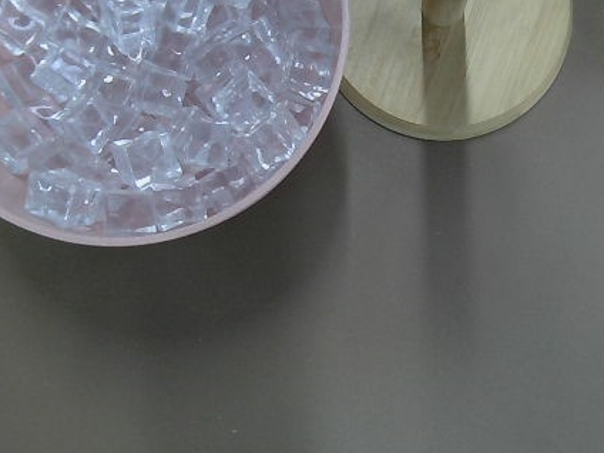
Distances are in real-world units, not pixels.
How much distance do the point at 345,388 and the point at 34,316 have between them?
0.180m

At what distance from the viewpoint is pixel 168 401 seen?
375mm

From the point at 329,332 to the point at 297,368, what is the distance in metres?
0.027

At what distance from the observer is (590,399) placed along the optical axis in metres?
0.359

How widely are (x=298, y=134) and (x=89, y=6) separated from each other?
13.6cm

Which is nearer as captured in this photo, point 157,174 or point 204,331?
point 157,174

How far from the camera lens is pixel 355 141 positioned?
38.6 centimetres

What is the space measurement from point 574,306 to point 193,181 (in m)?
0.223

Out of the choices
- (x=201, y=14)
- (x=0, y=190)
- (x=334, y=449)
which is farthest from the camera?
(x=334, y=449)

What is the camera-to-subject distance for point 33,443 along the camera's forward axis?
37.8 cm

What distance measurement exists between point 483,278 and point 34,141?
0.813ft

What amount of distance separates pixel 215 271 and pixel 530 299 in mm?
182

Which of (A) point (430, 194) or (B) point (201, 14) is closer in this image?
(B) point (201, 14)

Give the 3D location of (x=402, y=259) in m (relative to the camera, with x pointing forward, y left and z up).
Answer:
(0.376, -0.058, -0.019)

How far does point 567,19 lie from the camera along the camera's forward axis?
37.6 centimetres

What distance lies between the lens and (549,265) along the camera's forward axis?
369 millimetres

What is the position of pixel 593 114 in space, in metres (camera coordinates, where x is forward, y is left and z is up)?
(0.378, -0.172, 0.066)

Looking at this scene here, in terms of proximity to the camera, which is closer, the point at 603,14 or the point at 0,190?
the point at 0,190

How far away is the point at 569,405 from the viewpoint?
35.9 cm

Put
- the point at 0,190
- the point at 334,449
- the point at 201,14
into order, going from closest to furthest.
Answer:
the point at 0,190, the point at 201,14, the point at 334,449

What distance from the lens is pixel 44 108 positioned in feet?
1.139

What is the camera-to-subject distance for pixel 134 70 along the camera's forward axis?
1.154 feet

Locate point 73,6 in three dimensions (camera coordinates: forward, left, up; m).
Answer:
(0.354, 0.117, 0.113)
